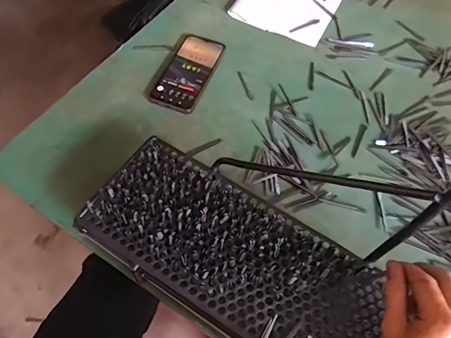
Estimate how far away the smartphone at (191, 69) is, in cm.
63.1
